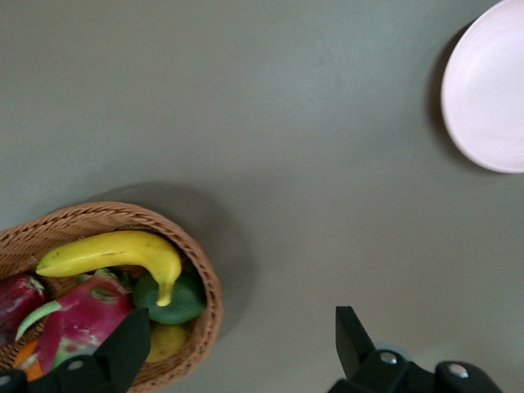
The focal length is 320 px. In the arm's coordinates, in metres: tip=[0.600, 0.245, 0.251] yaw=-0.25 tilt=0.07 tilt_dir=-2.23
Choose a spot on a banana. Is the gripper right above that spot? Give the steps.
Banana: at (120, 247)
Going straight down, the gripper lands at: (259, 207)
Error right in the image ~ -0.159 m
Error up in the image ~ -0.033 m
Image right, in the arm's axes = (cos(yaw), sin(yaw)) = (cos(-0.25), sin(-0.25)) = (0.969, -0.247)
Image up, in the arm's axes = (-sin(yaw), cos(yaw)) = (0.247, 0.969)
Move = error right * image right + error up * image up = -0.159 * (0.969, -0.247) + (-0.033) * (0.247, 0.969) = (-0.162, 0.007) m
Target = tip + move = (0.600, 0.245) + (-0.162, 0.007) = (0.438, 0.252) m
Length of the move = sqrt((-0.162)**2 + 0.007**2) = 0.162 m
Lined up (within 0.02 m)? 0.162 >= 0.02, so no
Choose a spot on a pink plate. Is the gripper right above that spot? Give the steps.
Pink plate: at (483, 83)
Going straight down, the gripper lands at: (259, 207)
Error right in the image ~ 0.268 m
Error up in the image ~ 0.150 m
Image right, in the arm's axes = (cos(yaw), sin(yaw)) = (cos(-0.25), sin(-0.25)) = (0.969, -0.247)
Image up, in the arm's axes = (-sin(yaw), cos(yaw)) = (0.247, 0.969)
Move = error right * image right + error up * image up = 0.268 * (0.969, -0.247) + 0.150 * (0.247, 0.969) = (0.297, 0.079) m
Target = tip + move = (0.600, 0.245) + (0.297, 0.079) = (0.897, 0.324) m
Length of the move = sqrt(0.297**2 + 0.079**2) = 0.307 m
Lined up (within 0.02 m)? 0.307 >= 0.02, so no
